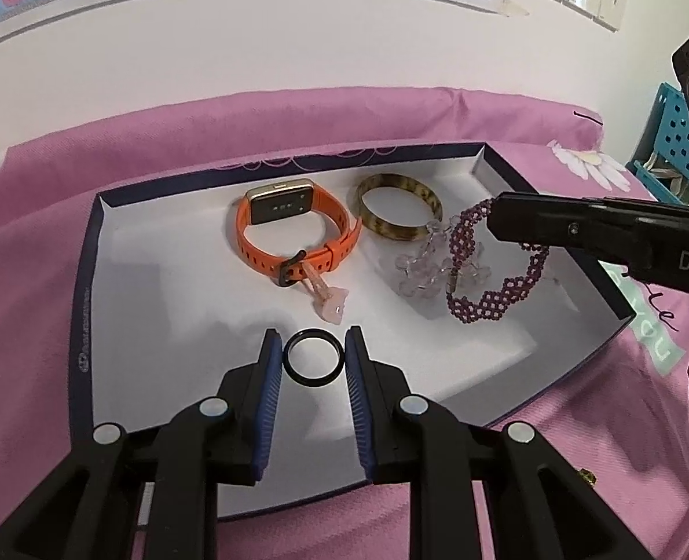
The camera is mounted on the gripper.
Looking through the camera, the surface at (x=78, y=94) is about 19 cm away.
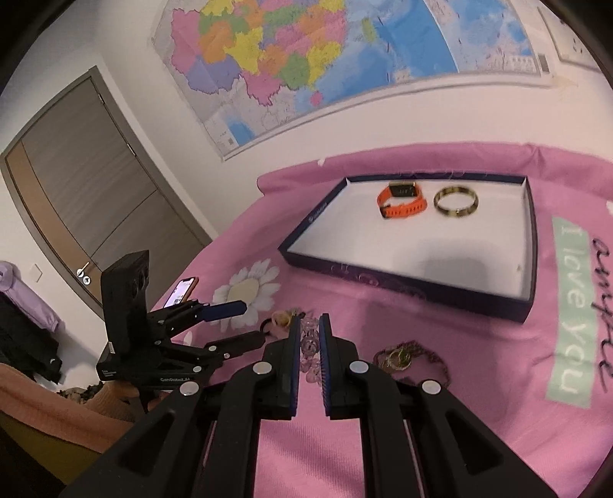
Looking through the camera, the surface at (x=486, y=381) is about 12 cm away.
